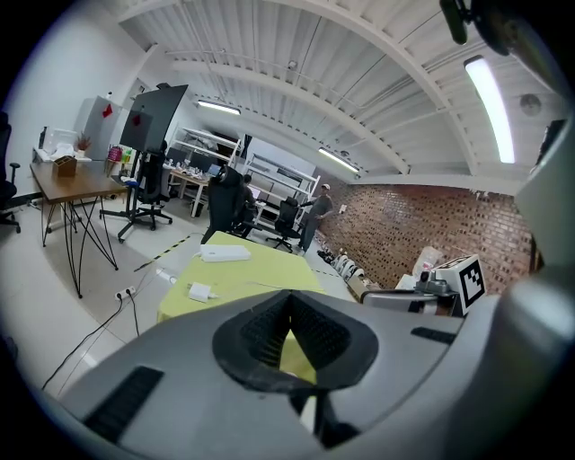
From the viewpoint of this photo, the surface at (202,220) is two hundred forty-six centimetres away.
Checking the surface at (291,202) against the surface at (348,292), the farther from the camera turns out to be the surface at (291,202).
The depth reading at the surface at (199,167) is two hundred seventy-nine centimetres.
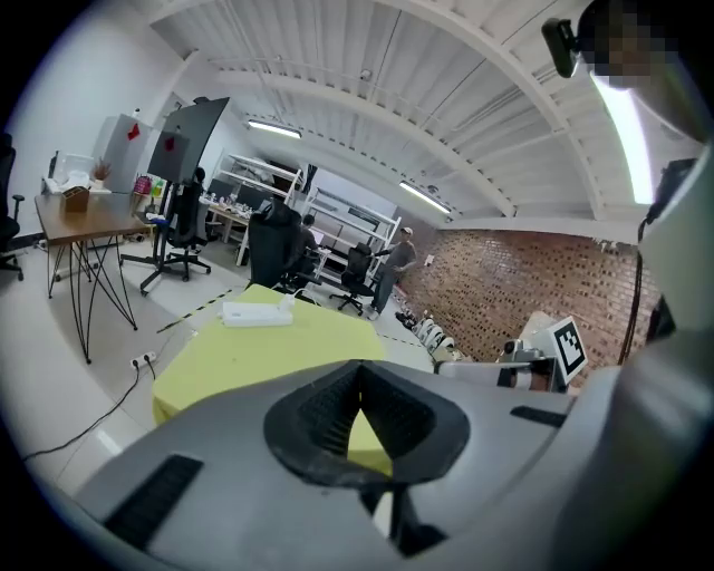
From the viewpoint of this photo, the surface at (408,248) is two hundred seventy-four centimetres away.
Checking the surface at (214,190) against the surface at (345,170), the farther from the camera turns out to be the surface at (345,170).
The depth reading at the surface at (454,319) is two hundred seventy-two centimetres.
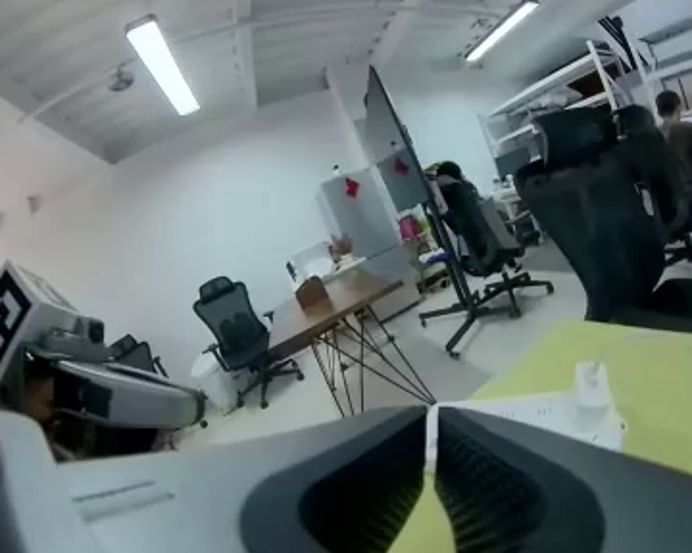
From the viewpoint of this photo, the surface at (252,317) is two hundred eighty-seven centimetres away.
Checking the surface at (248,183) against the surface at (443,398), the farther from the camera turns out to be the surface at (248,183).
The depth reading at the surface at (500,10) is two hundred thirty centimetres.
